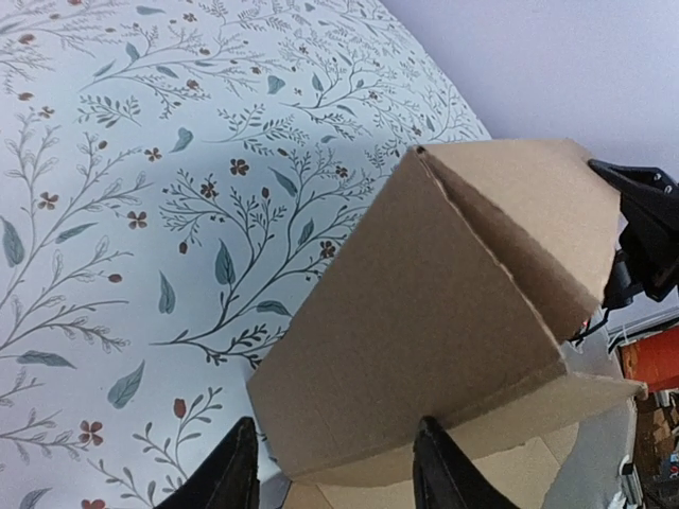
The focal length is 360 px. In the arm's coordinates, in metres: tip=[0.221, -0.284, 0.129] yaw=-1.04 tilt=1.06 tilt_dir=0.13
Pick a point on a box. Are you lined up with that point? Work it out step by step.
Box: pixel (474, 264)
Going straight down, the gripper lands at: (212, 426)
Offset right in the picture ≈ 0.007 m
Offset up in the picture ≈ 0.037 m
Picture right, in the arm's axes = (cos(yaw), sin(yaw)) = (cos(-1.04), sin(-1.04)) = (0.506, -0.862)
Picture up, in the arm's axes = (-sin(yaw), cos(yaw)) = (0.862, 0.506)
Move = offset right × picture right + offset up × picture up = 0.007 × (0.506, -0.862) + 0.037 × (0.862, 0.506) = (0.035, 0.013) m
Goal = tip + move = (0.221, -0.284) + (0.035, 0.013) = (0.256, -0.271) m
Length of the move = √(0.035² + 0.013²) = 0.037 m
Lined up (within 0.02 m)? 0.037 ≥ 0.02, so no
